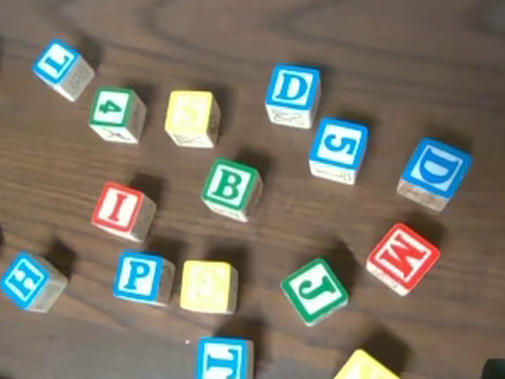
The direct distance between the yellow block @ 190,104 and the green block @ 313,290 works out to 5.9 inches.
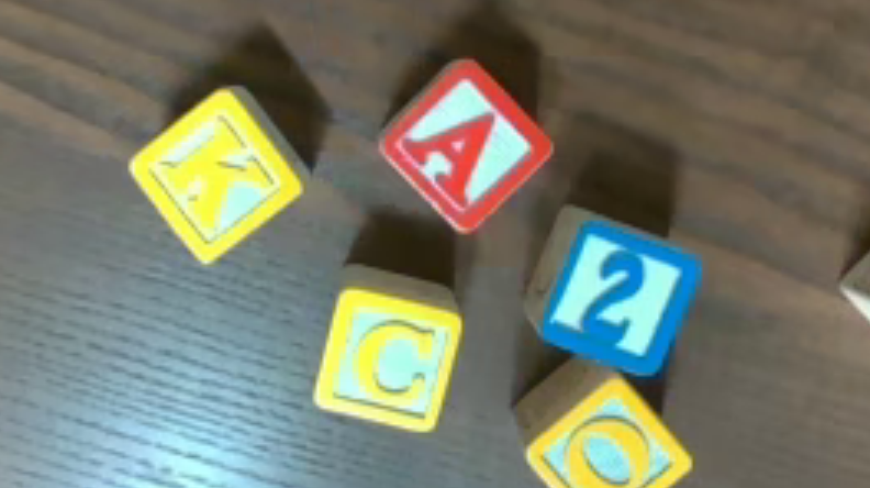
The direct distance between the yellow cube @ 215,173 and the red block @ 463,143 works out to 2.2 inches.
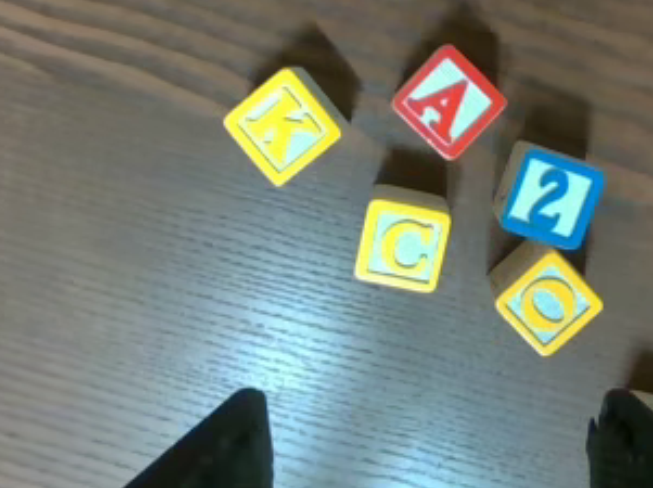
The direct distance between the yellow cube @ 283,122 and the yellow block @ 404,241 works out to 2.3 inches.
